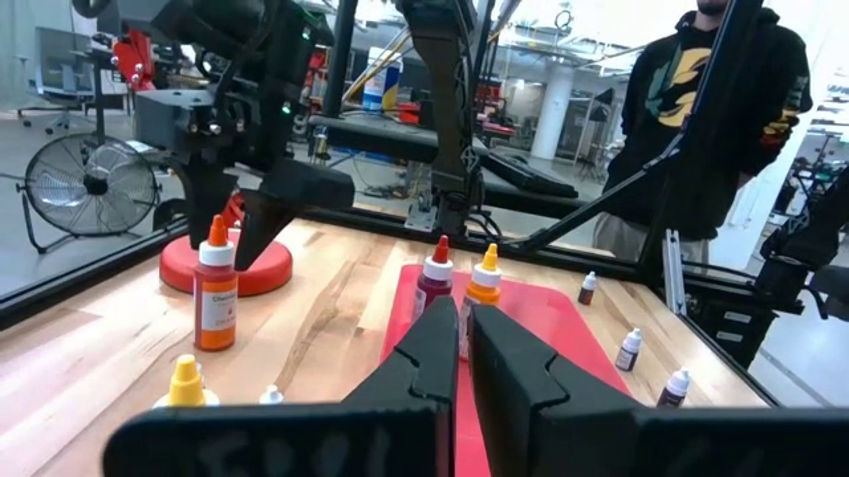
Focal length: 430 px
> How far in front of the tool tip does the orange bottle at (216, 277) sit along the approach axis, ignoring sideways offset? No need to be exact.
The gripper's remaining advance to be level with the orange bottle at (216, 277) is 0.23 m.
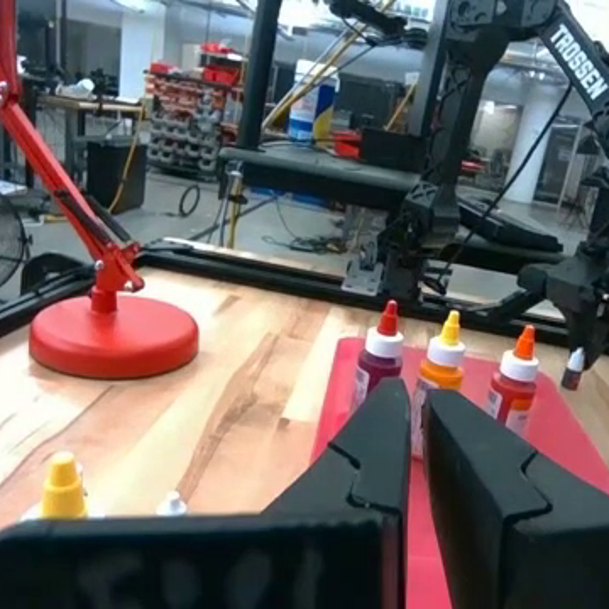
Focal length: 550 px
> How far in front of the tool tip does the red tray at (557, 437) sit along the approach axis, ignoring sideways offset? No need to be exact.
The gripper's remaining advance to be level with the red tray at (557, 437) is 0.31 m.
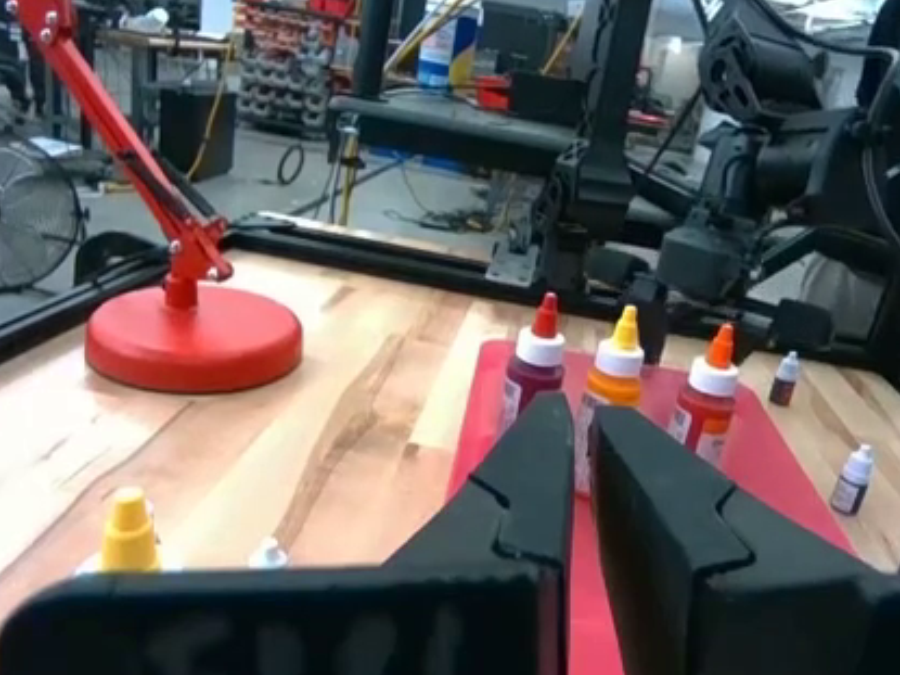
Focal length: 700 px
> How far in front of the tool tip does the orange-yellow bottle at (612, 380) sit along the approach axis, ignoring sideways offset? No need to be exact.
The gripper's remaining advance to be level with the orange-yellow bottle at (612, 380) is 0.28 m.
